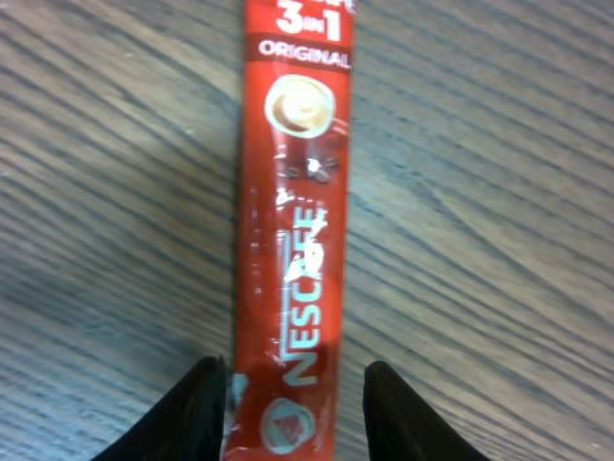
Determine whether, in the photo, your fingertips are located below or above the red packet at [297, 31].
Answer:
below
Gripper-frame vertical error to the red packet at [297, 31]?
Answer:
up: 73 mm
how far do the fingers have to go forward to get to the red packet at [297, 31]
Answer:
46 mm
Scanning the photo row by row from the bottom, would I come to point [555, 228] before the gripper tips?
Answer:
no
